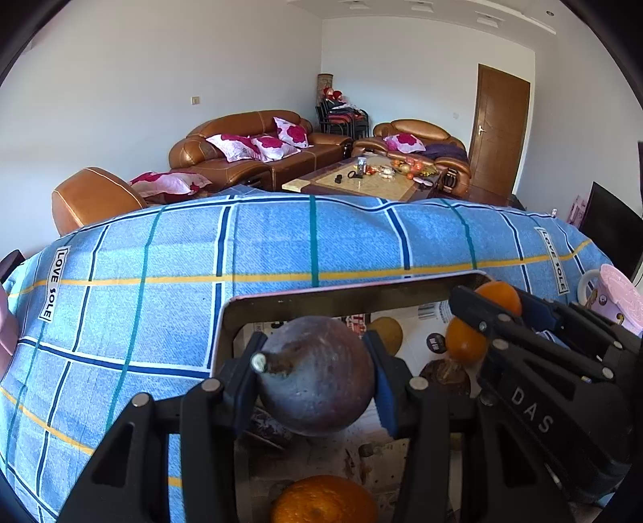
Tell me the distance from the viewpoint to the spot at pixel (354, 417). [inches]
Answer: 3.1
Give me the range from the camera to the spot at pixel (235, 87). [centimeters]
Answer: 206.2
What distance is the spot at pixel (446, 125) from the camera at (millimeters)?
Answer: 2829
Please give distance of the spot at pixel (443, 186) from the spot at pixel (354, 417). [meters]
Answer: 3.031
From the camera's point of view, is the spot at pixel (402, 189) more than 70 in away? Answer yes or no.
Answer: No.
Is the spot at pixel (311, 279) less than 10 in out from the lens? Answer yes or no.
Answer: Yes.
